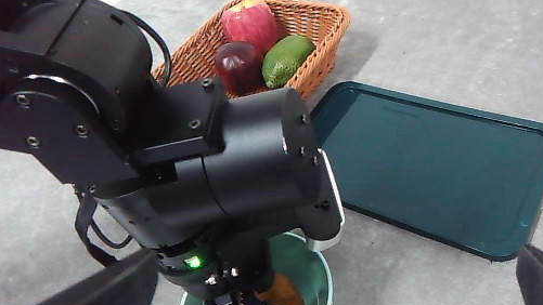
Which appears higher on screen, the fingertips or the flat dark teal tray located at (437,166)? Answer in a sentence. In the image, the flat dark teal tray located at (437,166) appears higher than the fingertips.
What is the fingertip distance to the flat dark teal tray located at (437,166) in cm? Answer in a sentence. Right now, the flat dark teal tray located at (437,166) is 37.4 centimetres from the gripper tips.
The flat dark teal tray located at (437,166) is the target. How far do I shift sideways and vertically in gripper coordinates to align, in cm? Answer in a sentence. The gripper should go 9.9 centimetres to the right and 12.3 centimetres down.
